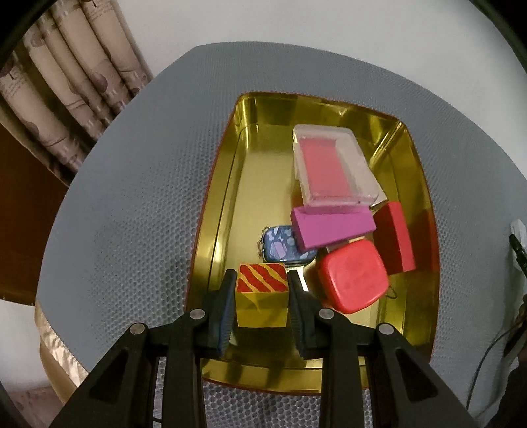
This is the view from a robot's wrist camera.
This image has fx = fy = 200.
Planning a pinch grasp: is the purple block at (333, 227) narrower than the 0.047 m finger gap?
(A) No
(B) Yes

(B) Yes

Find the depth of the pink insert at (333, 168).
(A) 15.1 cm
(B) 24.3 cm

(A) 15.1 cm

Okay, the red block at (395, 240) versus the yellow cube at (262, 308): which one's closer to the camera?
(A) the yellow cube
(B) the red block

(A) the yellow cube

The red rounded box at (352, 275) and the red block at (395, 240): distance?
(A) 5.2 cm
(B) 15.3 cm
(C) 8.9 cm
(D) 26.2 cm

(A) 5.2 cm

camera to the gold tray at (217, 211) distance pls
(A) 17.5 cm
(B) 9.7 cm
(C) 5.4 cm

(A) 17.5 cm

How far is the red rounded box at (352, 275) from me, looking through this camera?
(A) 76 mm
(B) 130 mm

(B) 130 mm

